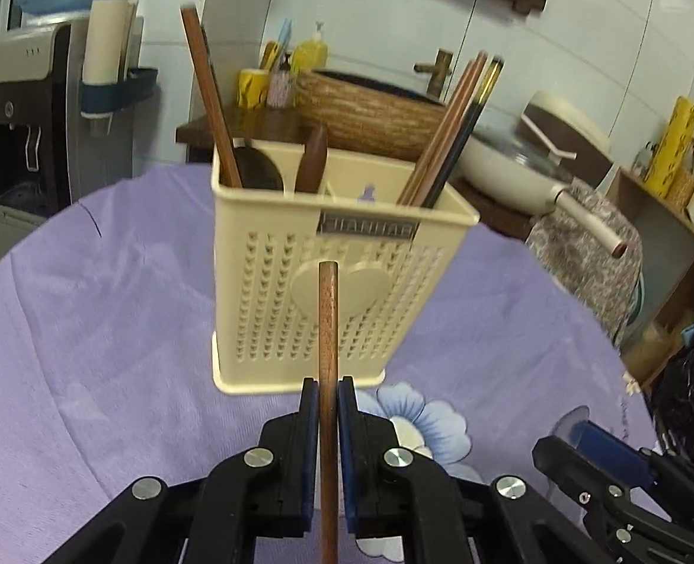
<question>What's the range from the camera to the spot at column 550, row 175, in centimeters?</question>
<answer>around 64.2 cm</answer>
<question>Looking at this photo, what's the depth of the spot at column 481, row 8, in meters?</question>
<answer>around 0.798 m</answer>
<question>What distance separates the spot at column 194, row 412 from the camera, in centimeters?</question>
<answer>around 21.6 cm</answer>
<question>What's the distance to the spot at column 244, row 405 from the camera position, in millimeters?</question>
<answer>around 233 mm</answer>
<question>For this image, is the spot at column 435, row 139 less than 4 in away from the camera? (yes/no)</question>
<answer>no</answer>
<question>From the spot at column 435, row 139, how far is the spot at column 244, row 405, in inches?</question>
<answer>around 8.8 in</answer>
